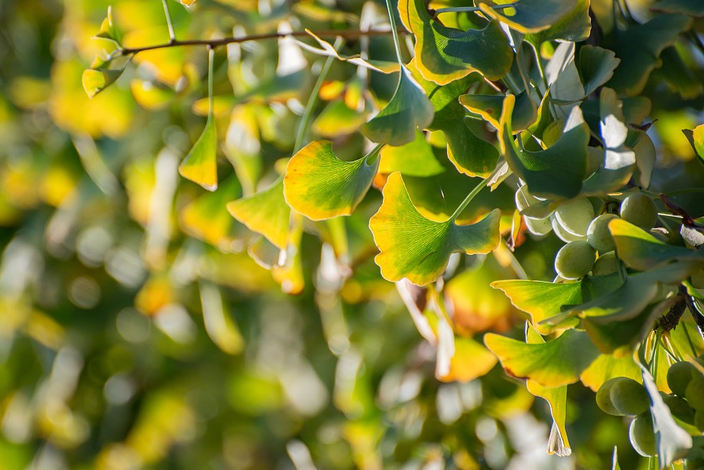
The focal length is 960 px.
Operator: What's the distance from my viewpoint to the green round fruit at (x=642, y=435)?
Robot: ~50.2 centimetres
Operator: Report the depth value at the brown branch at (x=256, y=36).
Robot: ~63.1 centimetres
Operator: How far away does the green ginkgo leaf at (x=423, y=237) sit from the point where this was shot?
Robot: ~51.9 centimetres
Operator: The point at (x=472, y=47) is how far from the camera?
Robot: ~51.0 centimetres
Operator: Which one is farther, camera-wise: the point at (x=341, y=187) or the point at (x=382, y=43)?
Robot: the point at (x=382, y=43)
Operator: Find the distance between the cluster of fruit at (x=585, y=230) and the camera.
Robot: ~50.6 centimetres
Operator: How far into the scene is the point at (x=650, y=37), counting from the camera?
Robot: ~60.7 centimetres
